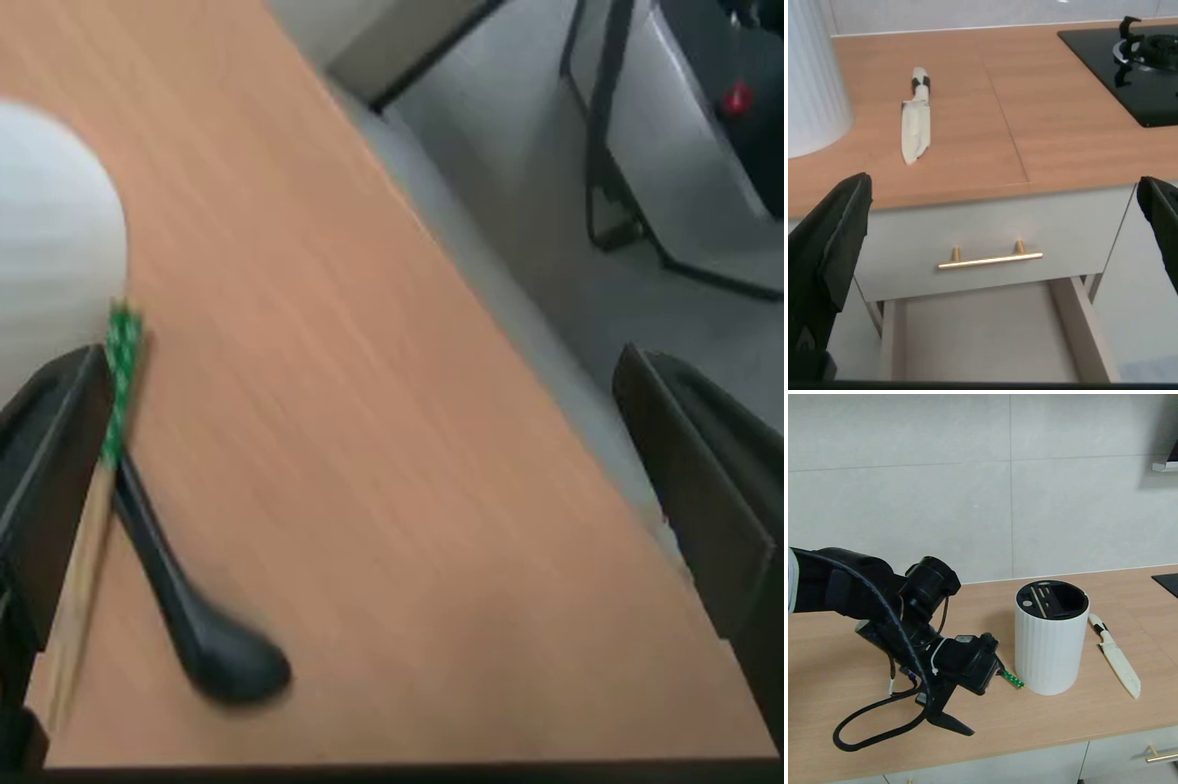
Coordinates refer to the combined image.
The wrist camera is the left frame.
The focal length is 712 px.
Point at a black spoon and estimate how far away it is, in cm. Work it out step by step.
Position in the image: (190, 628)
Edge pixels: (114, 507), (264, 702)
Size in pixels = √((264 - 114)² + (702 - 507)²) = 246 px
Physical size ≈ 9.4 cm
Depth = focal length × physical size / size in pixels = 712 × 9.4 / 246 = 27.2 cm
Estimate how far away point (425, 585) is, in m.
0.233
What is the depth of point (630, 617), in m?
0.208
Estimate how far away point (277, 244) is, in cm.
23.2
